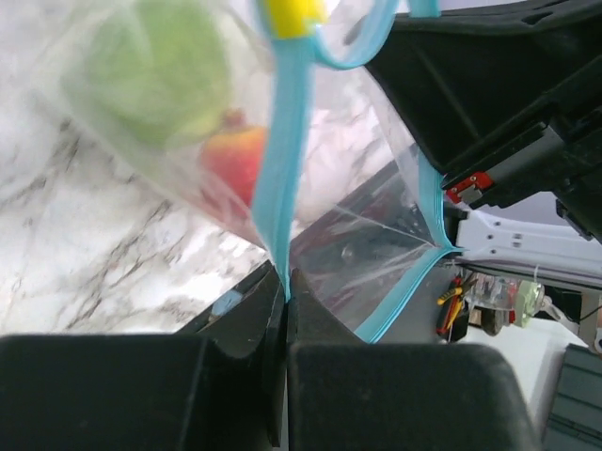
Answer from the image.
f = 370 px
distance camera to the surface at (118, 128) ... 29.5 cm
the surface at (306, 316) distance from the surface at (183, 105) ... 29.9 cm
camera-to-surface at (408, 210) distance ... 58.0 cm
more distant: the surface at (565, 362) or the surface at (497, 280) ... the surface at (565, 362)
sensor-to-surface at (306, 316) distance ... 9.2 cm
